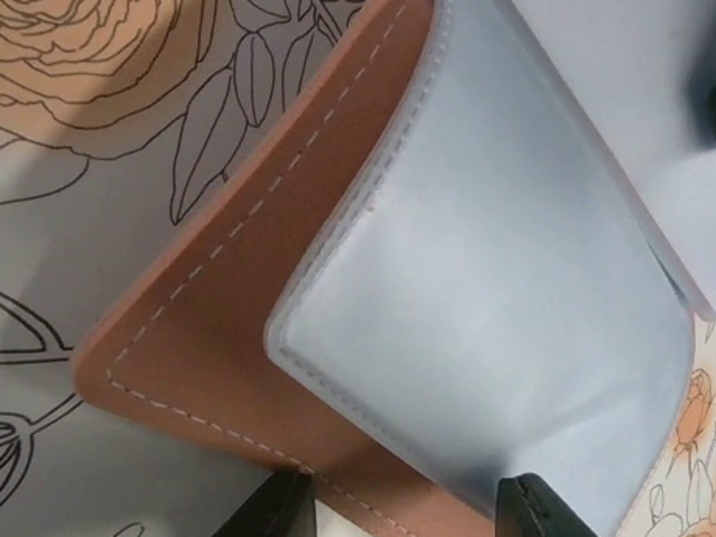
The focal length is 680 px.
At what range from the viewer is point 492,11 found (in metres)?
0.08

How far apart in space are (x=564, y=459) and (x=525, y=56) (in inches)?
2.38

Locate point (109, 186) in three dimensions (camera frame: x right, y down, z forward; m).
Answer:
(-0.028, -0.009, 0.077)

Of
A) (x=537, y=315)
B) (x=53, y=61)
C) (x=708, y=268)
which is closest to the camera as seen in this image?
(x=53, y=61)

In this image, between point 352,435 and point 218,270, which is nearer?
point 218,270

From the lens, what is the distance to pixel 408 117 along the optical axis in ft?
0.25

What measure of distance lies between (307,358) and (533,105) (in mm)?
46

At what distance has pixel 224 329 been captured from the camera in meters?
0.08

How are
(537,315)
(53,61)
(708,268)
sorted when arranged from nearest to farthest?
(53,61) < (537,315) < (708,268)

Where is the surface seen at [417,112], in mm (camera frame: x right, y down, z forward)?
(7, -17, 75)

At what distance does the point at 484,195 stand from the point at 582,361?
0.113 ft

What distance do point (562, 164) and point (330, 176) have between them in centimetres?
3.7

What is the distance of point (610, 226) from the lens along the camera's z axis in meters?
0.10

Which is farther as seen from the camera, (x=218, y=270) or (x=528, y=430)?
(x=528, y=430)

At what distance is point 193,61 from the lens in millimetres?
80

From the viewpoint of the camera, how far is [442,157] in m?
0.08

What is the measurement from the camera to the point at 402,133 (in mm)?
75

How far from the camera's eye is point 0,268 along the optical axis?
2.84 inches

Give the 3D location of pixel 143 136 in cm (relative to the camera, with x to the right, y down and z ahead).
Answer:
(-2.4, -1.5, 7.8)

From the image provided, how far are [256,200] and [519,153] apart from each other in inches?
1.40

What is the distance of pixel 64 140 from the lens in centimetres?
7.3

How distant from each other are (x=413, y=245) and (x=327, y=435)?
0.03m
